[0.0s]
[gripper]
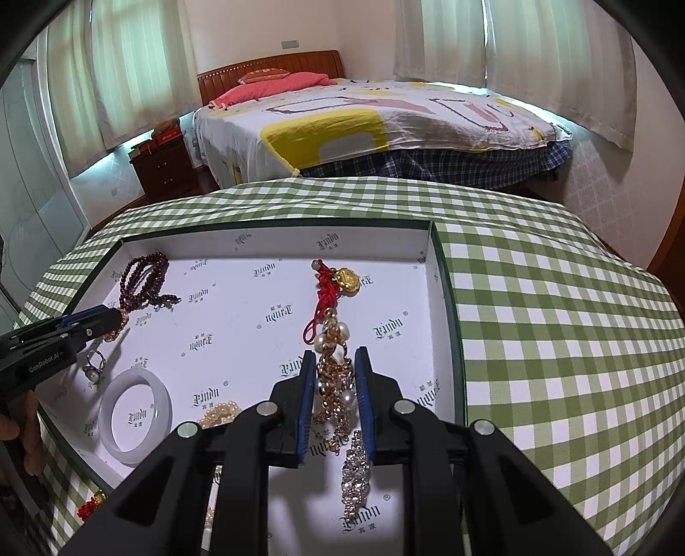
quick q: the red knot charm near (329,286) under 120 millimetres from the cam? no
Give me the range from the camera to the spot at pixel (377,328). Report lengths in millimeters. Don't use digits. one hundred fifty-eight millimetres
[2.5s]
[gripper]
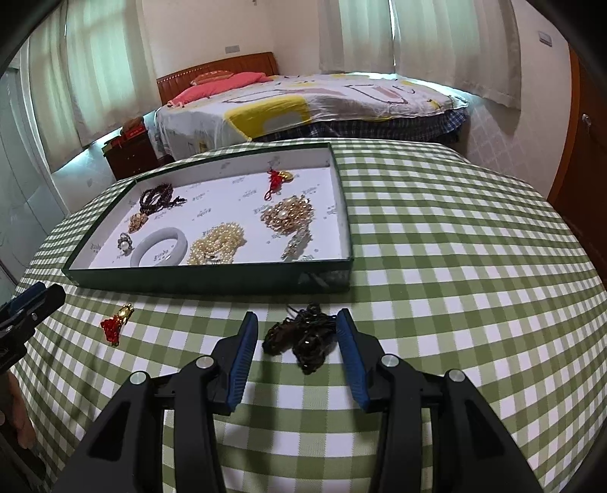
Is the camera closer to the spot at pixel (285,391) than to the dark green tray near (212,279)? yes
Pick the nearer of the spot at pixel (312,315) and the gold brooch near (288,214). the spot at pixel (312,315)
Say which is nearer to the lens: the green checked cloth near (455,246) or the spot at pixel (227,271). the spot at pixel (227,271)
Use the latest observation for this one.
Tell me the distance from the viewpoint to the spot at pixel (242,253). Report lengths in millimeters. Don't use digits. two hundred two millimetres
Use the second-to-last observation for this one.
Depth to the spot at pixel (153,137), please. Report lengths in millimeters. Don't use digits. one thousand four hundred thirteen millimetres
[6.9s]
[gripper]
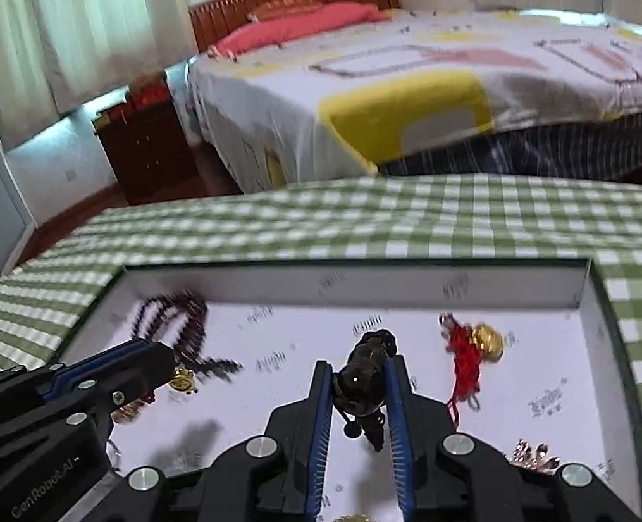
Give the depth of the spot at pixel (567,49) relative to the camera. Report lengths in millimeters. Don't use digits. six hundred twenty-nine millimetres
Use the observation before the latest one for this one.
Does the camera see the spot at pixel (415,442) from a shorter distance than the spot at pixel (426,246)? yes
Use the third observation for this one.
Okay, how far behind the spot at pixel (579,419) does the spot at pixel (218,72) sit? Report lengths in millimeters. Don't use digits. one thousand forty-nine millimetres
